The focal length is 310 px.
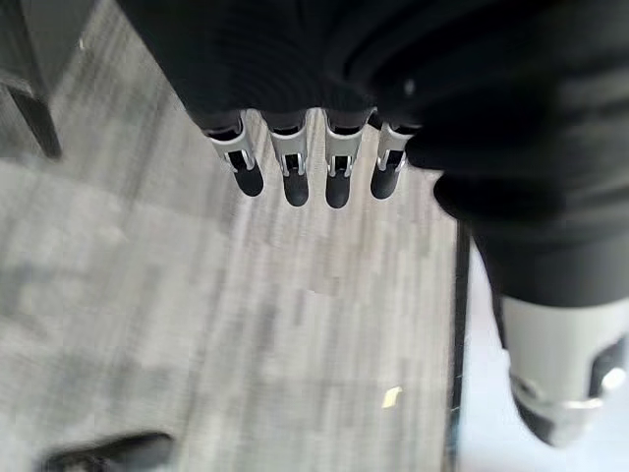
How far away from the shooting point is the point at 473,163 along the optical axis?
63mm

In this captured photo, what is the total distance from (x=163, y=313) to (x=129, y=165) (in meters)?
0.27

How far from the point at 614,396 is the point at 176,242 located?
0.98 metres

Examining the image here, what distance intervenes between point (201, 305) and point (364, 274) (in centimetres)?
40.2

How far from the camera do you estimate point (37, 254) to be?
0.47 metres

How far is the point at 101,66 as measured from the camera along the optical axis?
1.743 feet

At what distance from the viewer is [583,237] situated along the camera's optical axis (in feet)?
0.21

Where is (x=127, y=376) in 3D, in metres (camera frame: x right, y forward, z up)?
(-0.322, 0.512, -0.203)

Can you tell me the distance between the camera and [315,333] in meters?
0.71

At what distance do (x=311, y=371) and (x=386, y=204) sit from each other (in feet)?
1.57

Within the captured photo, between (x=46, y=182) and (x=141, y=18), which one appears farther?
(x=46, y=182)

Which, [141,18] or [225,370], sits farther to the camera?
[225,370]

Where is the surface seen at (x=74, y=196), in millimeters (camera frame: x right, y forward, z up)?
(-398, 497, 93)

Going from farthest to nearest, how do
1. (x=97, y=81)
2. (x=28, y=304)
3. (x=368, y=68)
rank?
(x=97, y=81) → (x=28, y=304) → (x=368, y=68)

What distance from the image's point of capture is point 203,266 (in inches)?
23.10

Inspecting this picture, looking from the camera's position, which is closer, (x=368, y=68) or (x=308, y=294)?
(x=368, y=68)

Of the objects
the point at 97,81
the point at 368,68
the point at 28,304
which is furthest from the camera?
the point at 97,81

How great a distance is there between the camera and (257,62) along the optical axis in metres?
0.07

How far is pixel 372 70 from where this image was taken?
6.3cm

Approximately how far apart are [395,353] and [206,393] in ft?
1.60

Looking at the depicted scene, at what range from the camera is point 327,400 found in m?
0.71

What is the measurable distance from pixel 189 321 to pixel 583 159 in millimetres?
604

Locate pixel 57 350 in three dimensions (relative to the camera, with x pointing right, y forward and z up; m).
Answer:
(-0.402, 0.469, -0.148)
